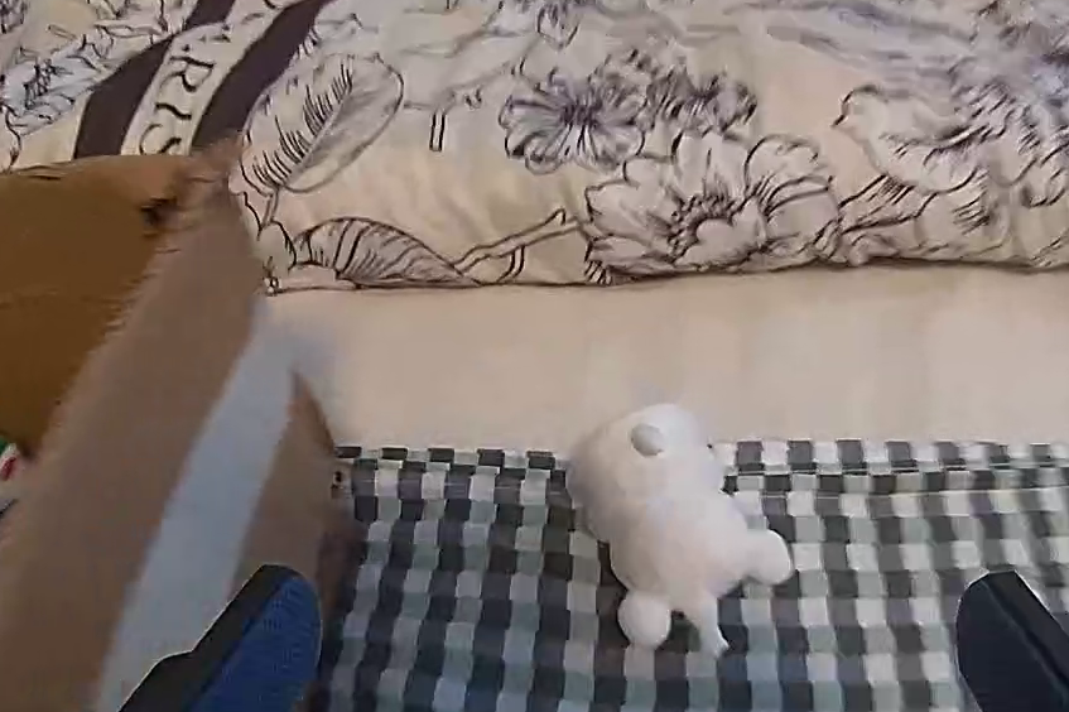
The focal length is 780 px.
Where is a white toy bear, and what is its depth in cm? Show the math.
Location: (674, 532)
Edge pixels: (591, 433), (717, 606)
Size in the image = sqrt((717 - 591)^2 + (606 - 433)^2) = 214 px
Physical size: about 6.5 cm
Distance from the camera = focal length * physical size / size in the image = 780 * 6.5 / 214 = 23.7 cm
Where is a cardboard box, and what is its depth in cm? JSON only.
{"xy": [75, 399], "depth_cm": 11.1}
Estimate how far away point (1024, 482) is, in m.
0.258
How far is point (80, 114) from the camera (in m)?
0.354
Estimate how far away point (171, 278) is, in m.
0.142
